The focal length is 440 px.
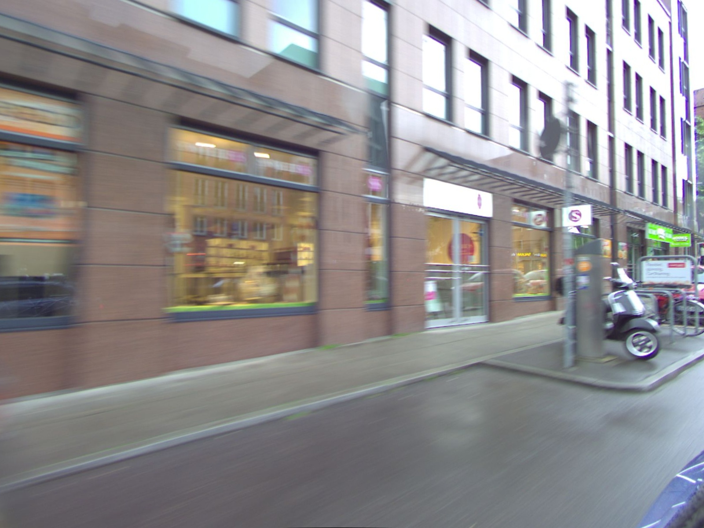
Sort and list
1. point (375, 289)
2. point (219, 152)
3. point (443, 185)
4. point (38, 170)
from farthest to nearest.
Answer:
1. point (443, 185)
2. point (375, 289)
3. point (219, 152)
4. point (38, 170)

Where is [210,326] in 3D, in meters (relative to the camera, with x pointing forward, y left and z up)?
(6.21, 2.03, -0.87)

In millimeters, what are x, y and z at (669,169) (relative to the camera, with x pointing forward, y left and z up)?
(21996, -15684, 4499)

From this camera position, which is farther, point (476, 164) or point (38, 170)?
point (476, 164)

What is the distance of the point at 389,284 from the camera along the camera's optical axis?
28.4 feet

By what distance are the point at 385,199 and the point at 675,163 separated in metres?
21.2

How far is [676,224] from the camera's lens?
1881 cm

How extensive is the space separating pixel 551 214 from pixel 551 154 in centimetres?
179

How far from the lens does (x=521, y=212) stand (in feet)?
40.2

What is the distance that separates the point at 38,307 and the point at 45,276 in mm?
352

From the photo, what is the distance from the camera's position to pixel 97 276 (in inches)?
203

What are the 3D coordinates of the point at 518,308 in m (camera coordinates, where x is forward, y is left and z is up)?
(11.99, -4.50, -1.16)

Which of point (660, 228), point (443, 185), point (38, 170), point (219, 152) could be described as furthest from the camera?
point (660, 228)

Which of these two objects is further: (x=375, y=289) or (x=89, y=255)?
(x=375, y=289)

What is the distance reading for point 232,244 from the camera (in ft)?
116

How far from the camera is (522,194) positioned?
12026mm

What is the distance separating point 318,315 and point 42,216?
13.7ft

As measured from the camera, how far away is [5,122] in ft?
15.5

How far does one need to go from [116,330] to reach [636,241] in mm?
19694

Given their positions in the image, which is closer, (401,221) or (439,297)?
(401,221)

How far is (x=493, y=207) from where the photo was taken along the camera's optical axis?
436 inches

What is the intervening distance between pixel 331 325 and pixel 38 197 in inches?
177

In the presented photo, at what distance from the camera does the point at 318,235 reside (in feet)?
24.7
